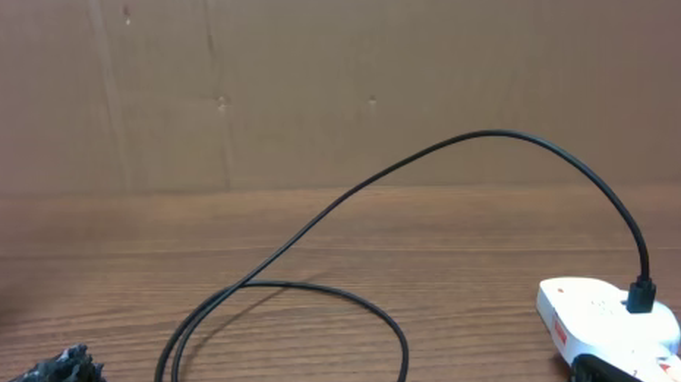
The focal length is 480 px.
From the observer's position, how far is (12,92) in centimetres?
61.2

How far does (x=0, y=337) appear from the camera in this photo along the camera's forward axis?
1.265 feet

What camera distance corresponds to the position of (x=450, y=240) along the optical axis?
49.9cm

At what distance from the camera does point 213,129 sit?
0.621m

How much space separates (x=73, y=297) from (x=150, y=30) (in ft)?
1.076

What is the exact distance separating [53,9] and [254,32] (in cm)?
24.5

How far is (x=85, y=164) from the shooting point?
2.123 feet

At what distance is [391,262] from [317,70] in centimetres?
26.3

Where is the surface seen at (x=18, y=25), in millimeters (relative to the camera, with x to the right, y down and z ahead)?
(-396, -203, 581)

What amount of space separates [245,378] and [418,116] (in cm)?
39.2

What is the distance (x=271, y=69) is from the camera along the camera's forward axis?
0.590m

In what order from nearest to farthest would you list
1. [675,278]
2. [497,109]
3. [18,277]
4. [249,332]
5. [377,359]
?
1. [377,359]
2. [249,332]
3. [675,278]
4. [18,277]
5. [497,109]

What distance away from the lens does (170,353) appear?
0.361 metres

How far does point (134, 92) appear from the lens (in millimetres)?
608

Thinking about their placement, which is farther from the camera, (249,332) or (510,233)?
(510,233)

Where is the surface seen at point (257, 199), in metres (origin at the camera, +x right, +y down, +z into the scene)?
(-0.108, 0.012, 0.614)

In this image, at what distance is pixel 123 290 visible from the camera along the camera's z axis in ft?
1.450

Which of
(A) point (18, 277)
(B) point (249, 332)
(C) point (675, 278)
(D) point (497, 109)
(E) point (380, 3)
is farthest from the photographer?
(D) point (497, 109)

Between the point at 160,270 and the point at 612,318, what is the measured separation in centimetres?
39.3

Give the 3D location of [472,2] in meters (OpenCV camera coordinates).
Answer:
(0.152, -0.218, 0.554)

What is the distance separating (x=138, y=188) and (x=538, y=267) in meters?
0.518

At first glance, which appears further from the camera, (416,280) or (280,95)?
(280,95)

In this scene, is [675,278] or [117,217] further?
[117,217]
